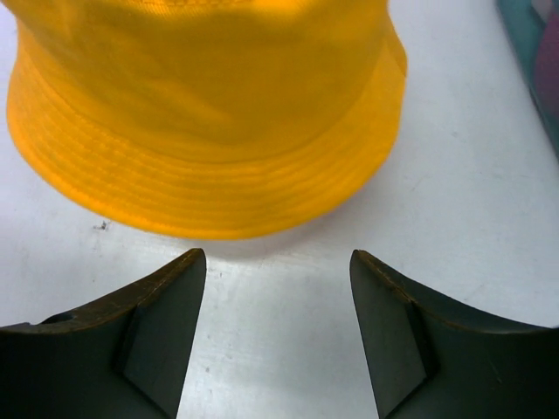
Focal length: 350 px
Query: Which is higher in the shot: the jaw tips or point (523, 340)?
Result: the jaw tips
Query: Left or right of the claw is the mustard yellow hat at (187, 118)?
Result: left
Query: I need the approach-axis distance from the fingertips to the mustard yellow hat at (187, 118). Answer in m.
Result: 0.030
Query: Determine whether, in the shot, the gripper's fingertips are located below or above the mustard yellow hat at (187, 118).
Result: below
